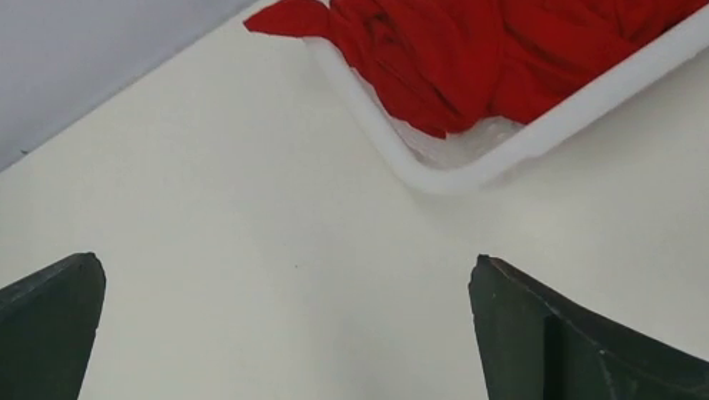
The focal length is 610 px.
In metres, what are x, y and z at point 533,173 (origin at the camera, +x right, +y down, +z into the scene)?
(0.121, -0.018, 0.427)

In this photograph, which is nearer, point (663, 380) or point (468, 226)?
point (663, 380)

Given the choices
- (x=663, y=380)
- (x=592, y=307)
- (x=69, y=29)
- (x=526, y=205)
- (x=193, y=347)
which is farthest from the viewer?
(x=69, y=29)

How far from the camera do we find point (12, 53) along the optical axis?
555 millimetres

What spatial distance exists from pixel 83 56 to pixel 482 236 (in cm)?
42.6

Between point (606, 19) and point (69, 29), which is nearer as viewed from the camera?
point (606, 19)

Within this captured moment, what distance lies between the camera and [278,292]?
0.466m

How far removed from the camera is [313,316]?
17.57 inches

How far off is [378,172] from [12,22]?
0.362 metres

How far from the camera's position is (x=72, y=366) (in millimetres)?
127

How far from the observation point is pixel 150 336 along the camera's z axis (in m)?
0.494

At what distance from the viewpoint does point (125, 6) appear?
56.0cm

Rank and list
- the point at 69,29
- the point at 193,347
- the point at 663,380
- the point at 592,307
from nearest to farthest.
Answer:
the point at 663,380 → the point at 592,307 → the point at 193,347 → the point at 69,29

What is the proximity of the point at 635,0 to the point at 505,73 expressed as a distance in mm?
89

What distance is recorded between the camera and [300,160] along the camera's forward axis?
19.90 inches

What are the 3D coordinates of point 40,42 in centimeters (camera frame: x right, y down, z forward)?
(-29.8, -15.0, 55.6)

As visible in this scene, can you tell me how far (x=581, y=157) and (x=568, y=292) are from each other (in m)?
0.093

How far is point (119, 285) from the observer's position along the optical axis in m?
0.529

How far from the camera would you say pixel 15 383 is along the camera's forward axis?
0.102 m

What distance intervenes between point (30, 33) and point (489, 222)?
0.445 meters

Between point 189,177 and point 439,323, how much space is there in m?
0.266

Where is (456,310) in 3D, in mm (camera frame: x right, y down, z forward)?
(66, 73, 410)

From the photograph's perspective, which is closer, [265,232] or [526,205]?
[526,205]
